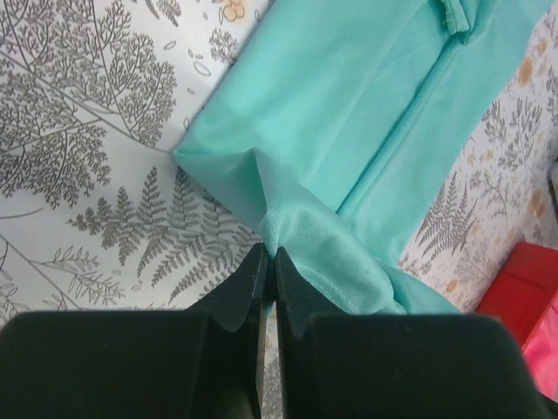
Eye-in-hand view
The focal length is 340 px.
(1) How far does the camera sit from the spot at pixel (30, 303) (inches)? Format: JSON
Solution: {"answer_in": 7.2}
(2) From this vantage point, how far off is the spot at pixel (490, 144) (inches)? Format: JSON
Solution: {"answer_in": 15.6}
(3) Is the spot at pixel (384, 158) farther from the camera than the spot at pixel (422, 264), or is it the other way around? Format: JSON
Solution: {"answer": "spot at pixel (422, 264)"}
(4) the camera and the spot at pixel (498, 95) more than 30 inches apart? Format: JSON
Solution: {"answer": false}
